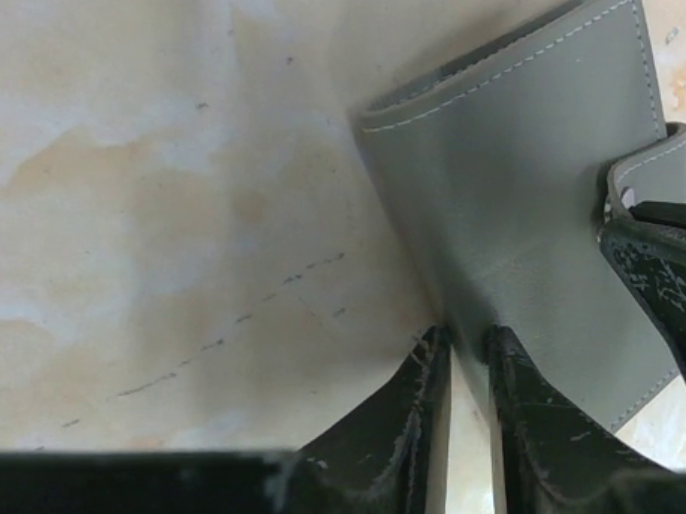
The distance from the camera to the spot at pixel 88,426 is 12.3 cm.
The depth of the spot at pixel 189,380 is 12.9 cm.
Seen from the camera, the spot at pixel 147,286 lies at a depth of 12.3 cm.
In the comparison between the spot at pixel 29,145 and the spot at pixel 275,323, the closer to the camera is the spot at pixel 29,145.
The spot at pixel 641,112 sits 14.9 cm from the camera.
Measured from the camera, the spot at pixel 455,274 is 14.1 cm away.
